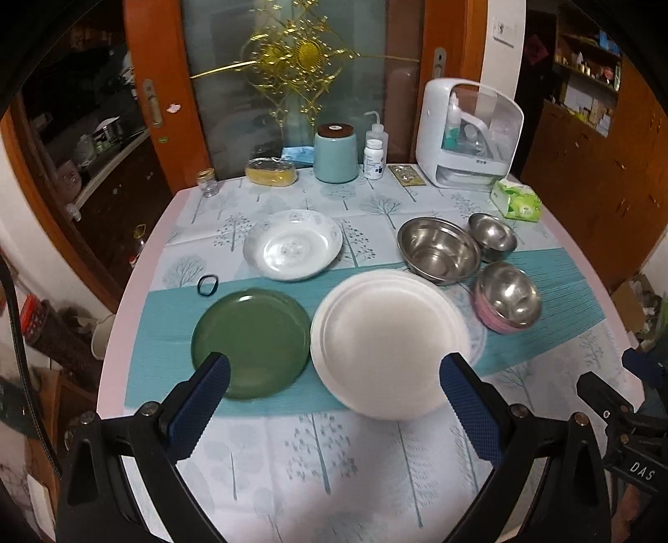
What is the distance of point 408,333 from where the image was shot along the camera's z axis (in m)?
0.35

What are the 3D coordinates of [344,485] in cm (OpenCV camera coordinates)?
(1.4, 23.2, 22.9)

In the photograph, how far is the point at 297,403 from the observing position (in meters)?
0.29

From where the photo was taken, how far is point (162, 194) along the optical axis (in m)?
1.56

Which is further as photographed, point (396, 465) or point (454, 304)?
point (454, 304)

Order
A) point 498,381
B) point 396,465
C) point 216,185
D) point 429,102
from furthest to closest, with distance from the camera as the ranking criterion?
point 216,185
point 429,102
point 498,381
point 396,465

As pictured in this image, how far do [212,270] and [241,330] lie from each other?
149mm

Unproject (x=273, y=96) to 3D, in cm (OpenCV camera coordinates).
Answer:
(-15.2, -48.4, 52.5)

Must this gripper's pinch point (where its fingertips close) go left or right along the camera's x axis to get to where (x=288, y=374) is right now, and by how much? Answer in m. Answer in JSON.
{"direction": "left", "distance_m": 0.056}

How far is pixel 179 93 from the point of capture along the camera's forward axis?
427mm

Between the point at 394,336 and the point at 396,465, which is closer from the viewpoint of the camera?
the point at 396,465

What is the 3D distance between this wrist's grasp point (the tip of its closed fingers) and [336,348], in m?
0.21

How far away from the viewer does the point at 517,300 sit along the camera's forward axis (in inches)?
13.03

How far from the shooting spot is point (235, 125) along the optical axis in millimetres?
565

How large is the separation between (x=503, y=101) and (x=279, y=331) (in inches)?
30.51

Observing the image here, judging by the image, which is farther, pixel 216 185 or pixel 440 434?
pixel 216 185

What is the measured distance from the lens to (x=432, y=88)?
439 mm

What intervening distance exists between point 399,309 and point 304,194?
0.36 m

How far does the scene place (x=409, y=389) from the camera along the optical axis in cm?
29.7

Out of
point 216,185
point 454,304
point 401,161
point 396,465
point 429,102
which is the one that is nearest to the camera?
point 396,465

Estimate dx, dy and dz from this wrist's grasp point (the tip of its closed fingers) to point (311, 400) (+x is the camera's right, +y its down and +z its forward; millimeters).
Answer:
(-26, 112, 165)

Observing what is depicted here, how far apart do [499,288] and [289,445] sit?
37.4 cm

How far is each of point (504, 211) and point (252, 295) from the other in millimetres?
607

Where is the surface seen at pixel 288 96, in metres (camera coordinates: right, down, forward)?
(-0.114, -0.484, 0.531)

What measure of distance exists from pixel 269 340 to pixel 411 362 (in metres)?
0.20

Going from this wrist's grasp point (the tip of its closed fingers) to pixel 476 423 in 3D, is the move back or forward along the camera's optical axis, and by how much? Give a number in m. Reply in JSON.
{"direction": "back", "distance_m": 0.059}

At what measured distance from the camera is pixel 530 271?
0.42 m
